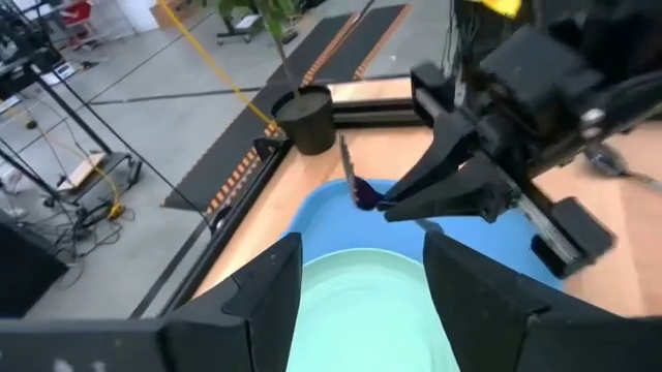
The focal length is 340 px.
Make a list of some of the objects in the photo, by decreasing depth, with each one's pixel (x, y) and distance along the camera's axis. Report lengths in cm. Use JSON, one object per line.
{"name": "red chair", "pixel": [77, 18], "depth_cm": 515.2}
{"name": "black metal cart", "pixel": [250, 25], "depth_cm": 429.2}
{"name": "black metal cart", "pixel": [112, 159], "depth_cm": 270.1}
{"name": "black cable cover mat", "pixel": [204, 182], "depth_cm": 225.3}
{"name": "black cable cover mat", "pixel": [262, 174], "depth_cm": 64.2}
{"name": "potted plant", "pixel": [304, 114], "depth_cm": 59.1}

